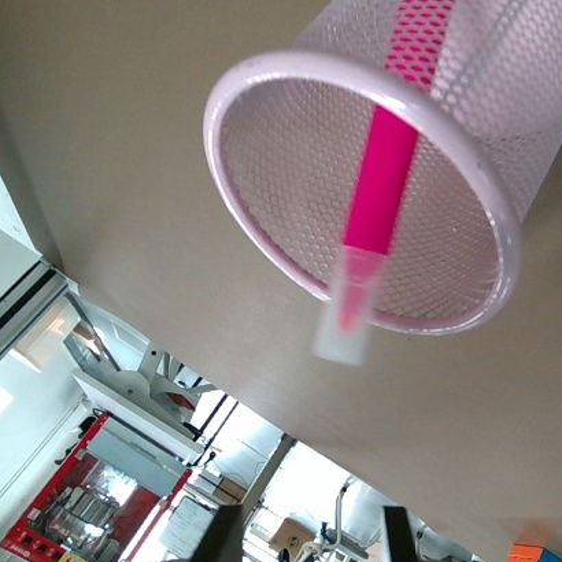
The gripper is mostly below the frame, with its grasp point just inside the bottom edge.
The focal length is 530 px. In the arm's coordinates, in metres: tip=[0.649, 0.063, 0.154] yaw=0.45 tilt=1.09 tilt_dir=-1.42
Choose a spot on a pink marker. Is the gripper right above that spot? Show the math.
Pink marker: pixel (337, 336)
Where the gripper would land: (499, 194)
Error right in the picture ≈ -0.014 m
Error up in the picture ≈ 0.044 m (measured in the arm's xy plane; from this camera angle, the point appears below the landing spot)
Picture right, in the arm's axes = (cos(yaw), sin(yaw)) = (cos(0.45), sin(0.45)) = (0.900, 0.435)
Picture up, in the arm's axes = (-sin(yaw), cos(yaw)) = (-0.435, 0.900)
Move = error right · picture right + error up · picture up = -0.014 · (0.900, 0.435) + 0.044 · (-0.435, 0.900) = (-0.032, 0.034) m
Goal = tip + move = (0.649, 0.063) + (-0.032, 0.034) = (0.617, 0.097) m
Length of the move = √((-0.032)² + 0.034²) = 0.047 m
Lined up (within 0.02 m)? 0.047 ≥ 0.02, so no
